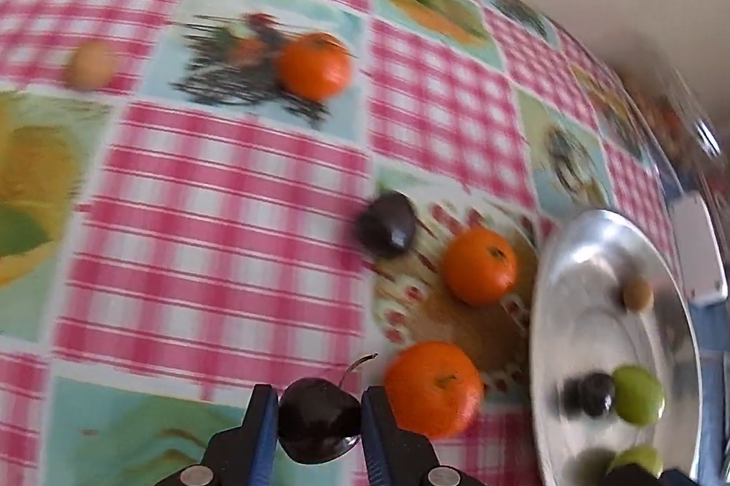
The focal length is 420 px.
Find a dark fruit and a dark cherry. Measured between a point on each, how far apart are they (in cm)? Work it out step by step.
Dark fruit: pixel (384, 228), depth ≈ 17.3 cm
Dark cherry: pixel (316, 417), depth ≈ 11.6 cm
Offset in the image plane ≈ 6.8 cm
Depth offset = 17.3 - 11.6 = 5.7 cm
Distance = sqrt(offset in the image plane^2 + depth offset^2) = sqrt(6.8^2 + 5.7^2) = 8.9 cm
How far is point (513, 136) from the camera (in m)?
0.260
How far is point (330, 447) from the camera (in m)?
0.117
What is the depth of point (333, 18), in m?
0.234
